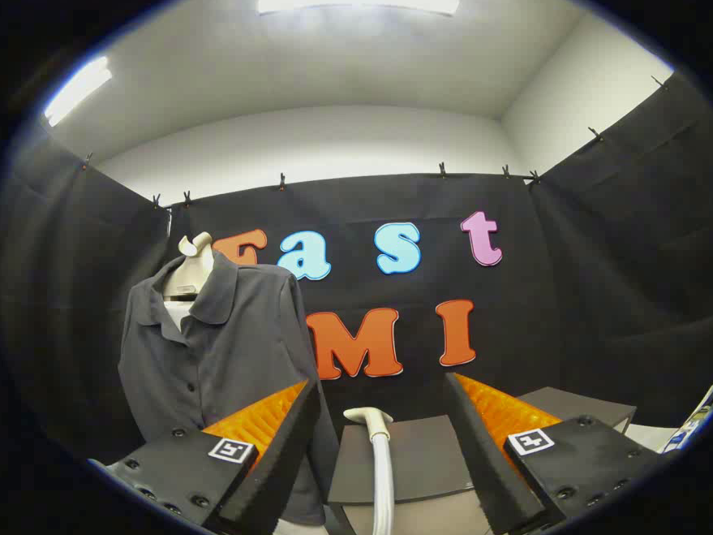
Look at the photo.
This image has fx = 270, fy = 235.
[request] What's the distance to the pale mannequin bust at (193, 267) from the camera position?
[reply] 0.469 m
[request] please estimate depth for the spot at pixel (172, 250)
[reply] 1.217 m
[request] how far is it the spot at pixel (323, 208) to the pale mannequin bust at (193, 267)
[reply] 0.829 m
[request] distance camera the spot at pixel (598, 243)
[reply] 0.833 m
